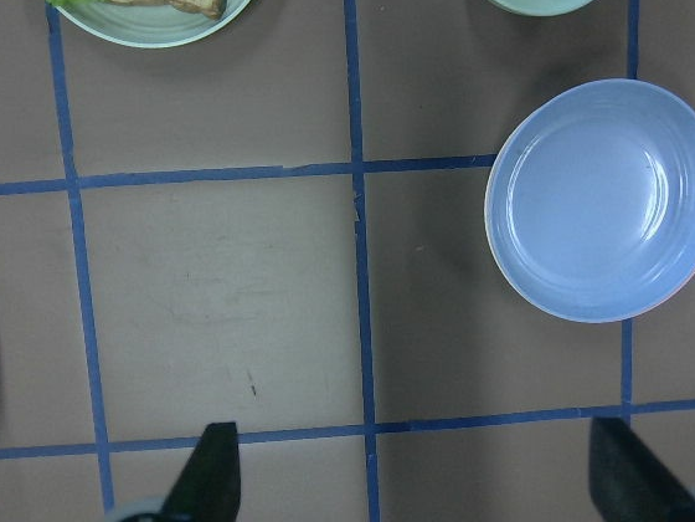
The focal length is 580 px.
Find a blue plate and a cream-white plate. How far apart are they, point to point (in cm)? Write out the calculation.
Blue plate: at (606, 187), depth ≈ 50.9 cm
Cream-white plate: at (129, 25), depth ≈ 46.7 cm
Offset in the image plane ≈ 42.4 cm
Depth offset = 50.9 − 46.7 = 4.2 cm
Total distance = √(offset in the image plane² + depth offset²) = √(42.4² + 4.2²) = 42.6 cm
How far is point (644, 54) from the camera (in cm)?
50.1
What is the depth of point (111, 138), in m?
0.487
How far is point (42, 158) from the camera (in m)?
0.487
